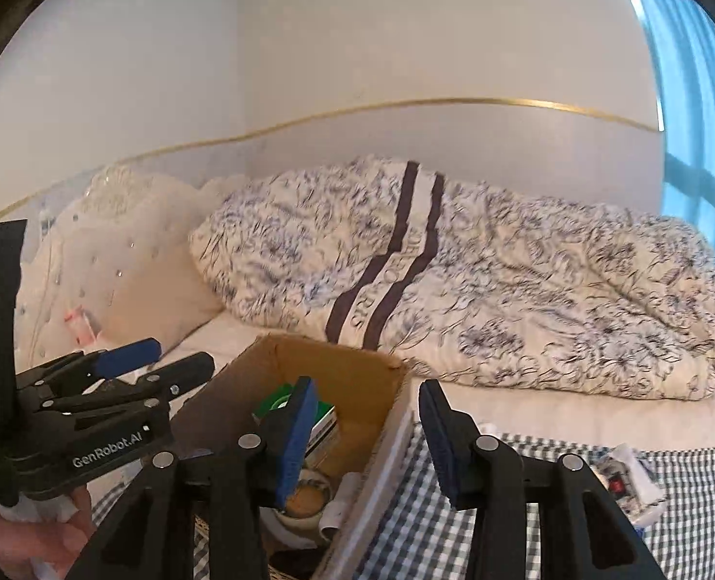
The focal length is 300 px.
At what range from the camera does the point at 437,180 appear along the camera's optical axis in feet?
2.849

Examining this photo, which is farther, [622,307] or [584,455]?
[622,307]

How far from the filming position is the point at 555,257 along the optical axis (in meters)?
0.619

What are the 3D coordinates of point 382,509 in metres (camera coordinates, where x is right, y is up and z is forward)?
(0.026, -0.240, 0.264)

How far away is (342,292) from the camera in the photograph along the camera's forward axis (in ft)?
2.144

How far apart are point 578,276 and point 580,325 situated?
0.712ft

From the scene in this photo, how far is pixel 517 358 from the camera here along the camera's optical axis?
1.417 ft

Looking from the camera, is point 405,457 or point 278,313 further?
point 278,313

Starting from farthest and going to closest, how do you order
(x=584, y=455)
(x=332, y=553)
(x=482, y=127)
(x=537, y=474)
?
(x=482, y=127) → (x=584, y=455) → (x=332, y=553) → (x=537, y=474)

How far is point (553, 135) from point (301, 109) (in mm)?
1140

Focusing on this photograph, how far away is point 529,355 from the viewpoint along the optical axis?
427 millimetres

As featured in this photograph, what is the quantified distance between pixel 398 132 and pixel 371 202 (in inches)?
21.60

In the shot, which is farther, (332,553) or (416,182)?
(416,182)

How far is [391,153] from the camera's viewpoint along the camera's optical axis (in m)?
1.174

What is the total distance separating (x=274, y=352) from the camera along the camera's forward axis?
42.7cm

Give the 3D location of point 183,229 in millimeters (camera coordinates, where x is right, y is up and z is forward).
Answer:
(-762, 276, 1136)

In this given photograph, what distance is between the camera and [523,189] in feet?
3.234

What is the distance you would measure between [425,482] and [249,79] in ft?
6.226

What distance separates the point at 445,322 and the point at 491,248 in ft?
1.007

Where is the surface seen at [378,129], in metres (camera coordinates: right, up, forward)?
(0.083, 0.696, 1.155)

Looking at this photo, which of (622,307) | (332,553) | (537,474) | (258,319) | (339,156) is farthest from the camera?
(339,156)

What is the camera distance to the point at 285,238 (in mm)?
806

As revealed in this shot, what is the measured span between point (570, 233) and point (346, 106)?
1062 mm
